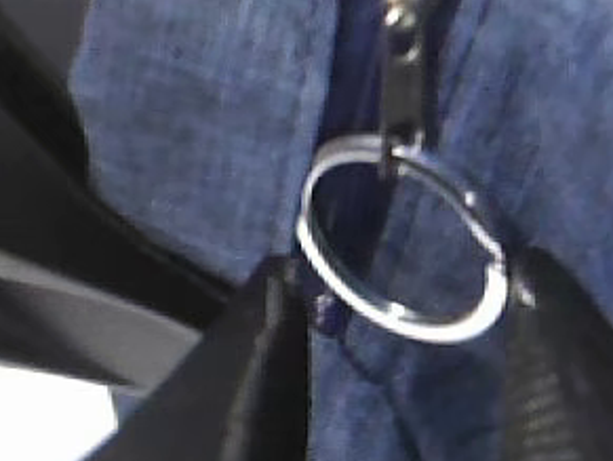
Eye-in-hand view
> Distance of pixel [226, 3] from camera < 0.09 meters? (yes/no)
No
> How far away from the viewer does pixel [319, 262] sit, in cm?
13.5
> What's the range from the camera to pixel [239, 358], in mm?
95
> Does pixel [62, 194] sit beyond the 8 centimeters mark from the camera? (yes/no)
Yes
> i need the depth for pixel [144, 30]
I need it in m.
0.145
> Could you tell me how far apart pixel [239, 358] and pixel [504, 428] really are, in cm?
3.7
